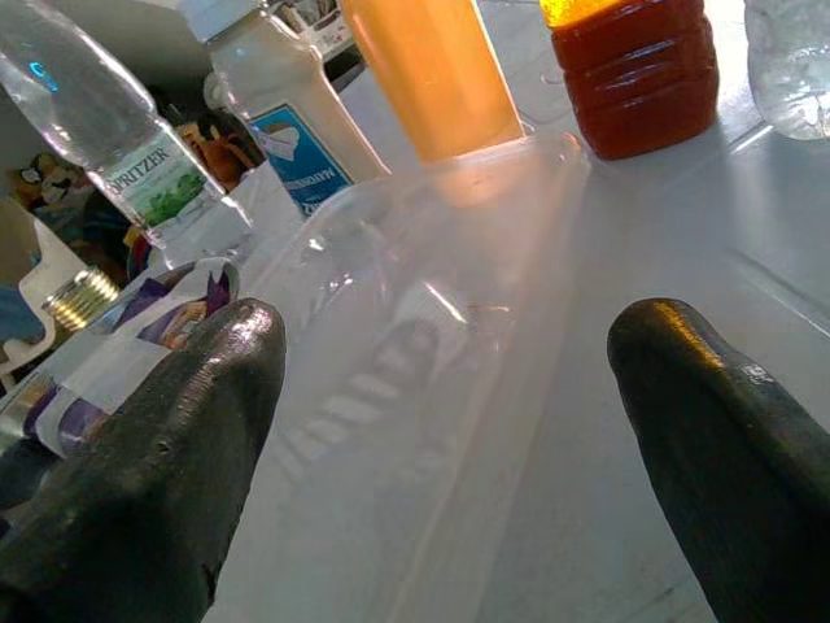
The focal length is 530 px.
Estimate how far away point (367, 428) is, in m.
0.165
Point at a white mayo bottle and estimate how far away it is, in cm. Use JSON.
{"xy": [279, 109], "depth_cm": 26.5}
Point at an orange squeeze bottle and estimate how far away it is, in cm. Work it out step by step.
Location: (436, 73)
Edges: (381, 88), (492, 44)
Span in the image = sqrt((492 - 381)^2 + (88 - 44)^2) = 119 px
True span ≈ 5.2 cm
Depth = focal length * true span / span in the image = 530 * 5.2 / 119 = 23.2 cm
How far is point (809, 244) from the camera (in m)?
0.138
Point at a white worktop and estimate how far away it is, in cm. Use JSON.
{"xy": [778, 234], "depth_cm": 14.6}
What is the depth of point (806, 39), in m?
0.163
